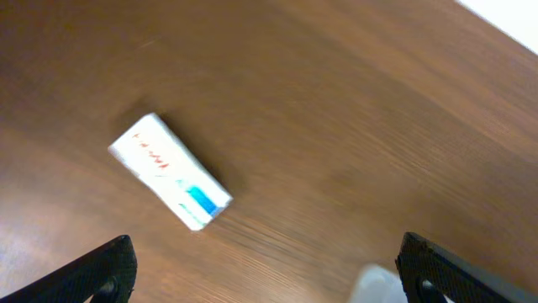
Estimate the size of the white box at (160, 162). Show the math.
Real size ≈ 12.5 cm
Opposite edges: (128, 128), (213, 218)
Size in the image = √((213 − 128)² + (218 − 128)²) = 124 px
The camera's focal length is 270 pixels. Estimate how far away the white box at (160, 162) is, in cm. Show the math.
Depth = focal length × real size / size in the image = 270 × 12.5 / 124 = 27.2 cm
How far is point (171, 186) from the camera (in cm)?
27.7
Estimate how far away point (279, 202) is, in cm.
32.3
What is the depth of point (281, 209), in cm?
32.3
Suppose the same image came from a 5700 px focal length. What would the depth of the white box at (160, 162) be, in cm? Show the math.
Depth = focal length × real size / size in the image = 5700 × 12.5 / 124 = 574.6 cm
